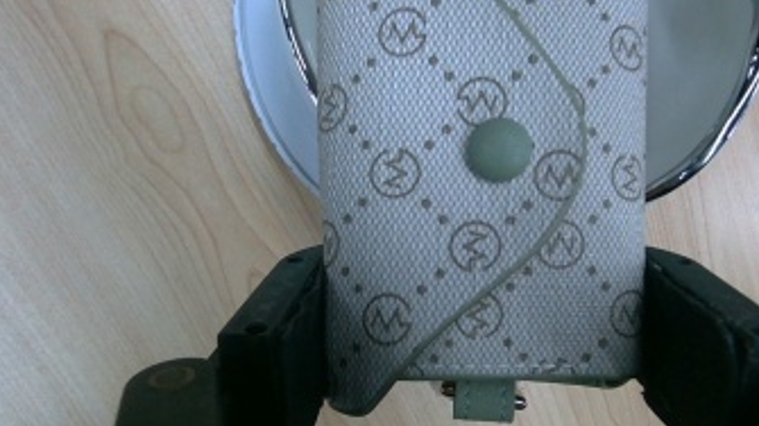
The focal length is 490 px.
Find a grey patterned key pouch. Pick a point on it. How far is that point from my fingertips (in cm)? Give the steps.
Where the fingertips would meet: pixel (477, 275), depth ≈ 11.2 cm
Grey patterned key pouch: pixel (481, 103), depth ≈ 8.0 cm
Forward = object depth − fingertip depth = 8.0 − 11.2 = -3.2 cm
Right of the fingertips ≈ -0.2 cm
Down from the fingertips ≈ -3.0 cm
Distance = √(forward² + right² + down²) = √((-3.2)² + (-0.2)² + (-3.0)²) = 4.4 cm
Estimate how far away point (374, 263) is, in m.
0.08
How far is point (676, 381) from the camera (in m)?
0.08
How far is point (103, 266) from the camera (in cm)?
18.1
